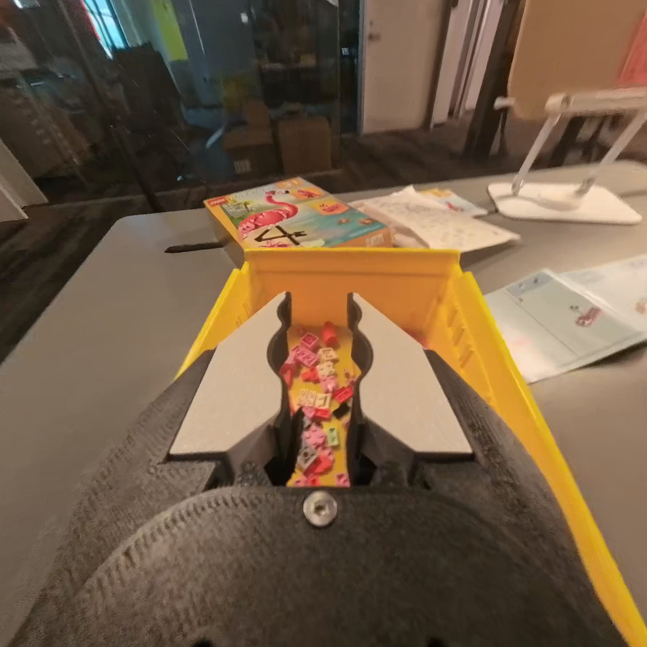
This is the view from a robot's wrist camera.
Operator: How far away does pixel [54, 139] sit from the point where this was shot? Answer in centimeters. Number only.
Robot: 244.6
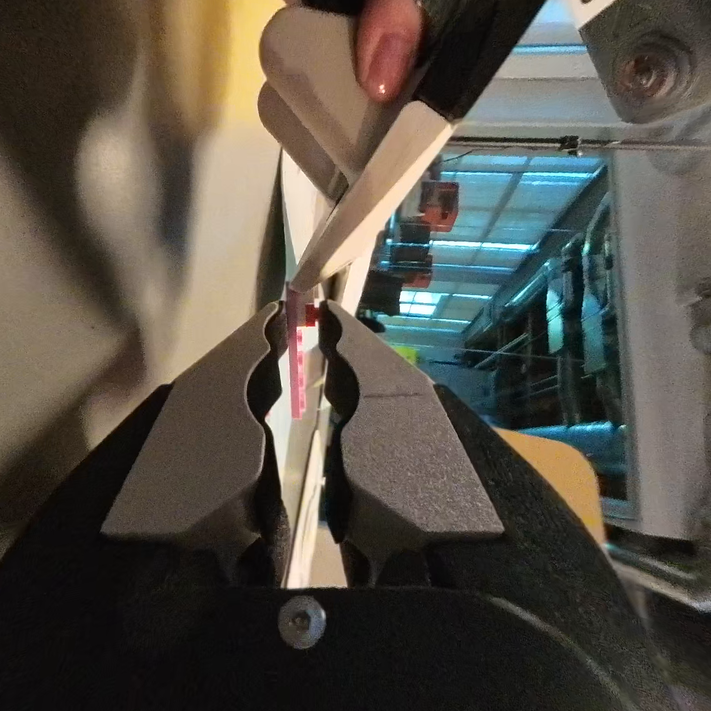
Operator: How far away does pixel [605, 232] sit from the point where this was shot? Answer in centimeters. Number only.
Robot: 383.7
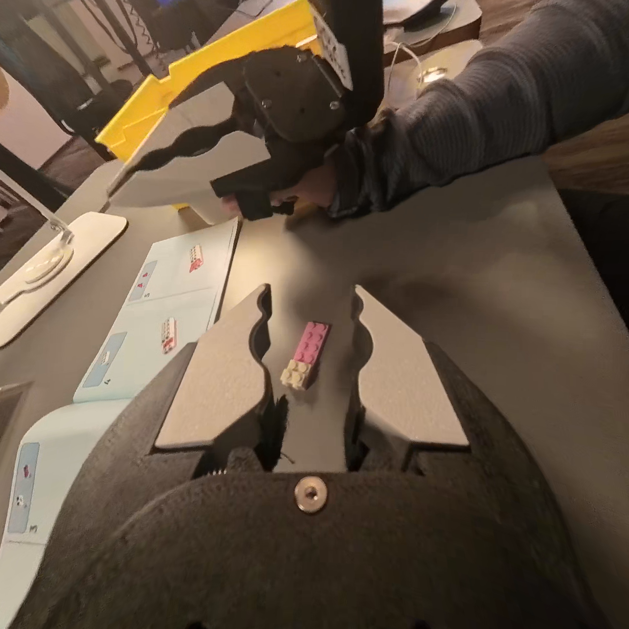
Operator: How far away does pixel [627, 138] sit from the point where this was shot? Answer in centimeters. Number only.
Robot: 101.6
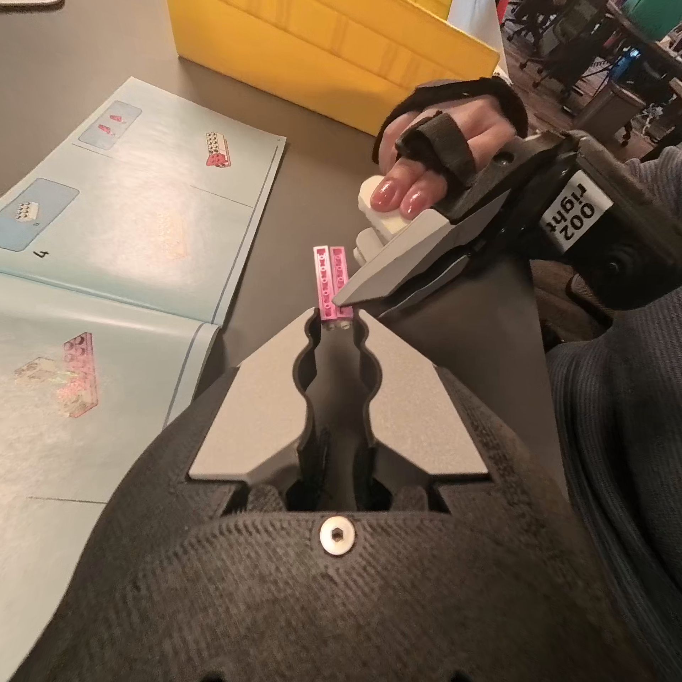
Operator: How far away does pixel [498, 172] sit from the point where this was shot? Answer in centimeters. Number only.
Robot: 12.8
